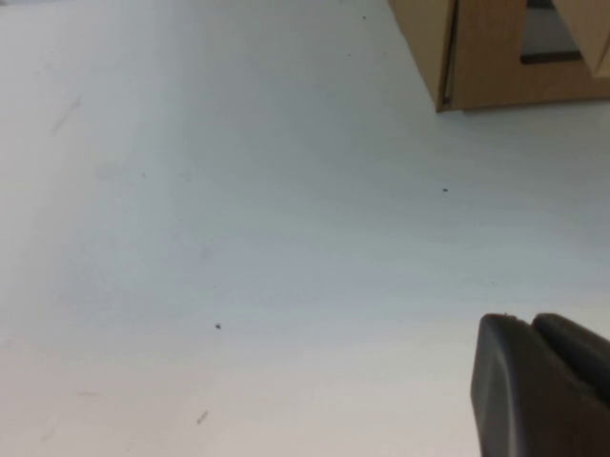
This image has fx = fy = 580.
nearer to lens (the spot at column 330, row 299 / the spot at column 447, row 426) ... The spot at column 447, row 426.
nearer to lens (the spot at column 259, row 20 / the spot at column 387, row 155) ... The spot at column 387, row 155.
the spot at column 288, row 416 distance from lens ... 27.1 cm.
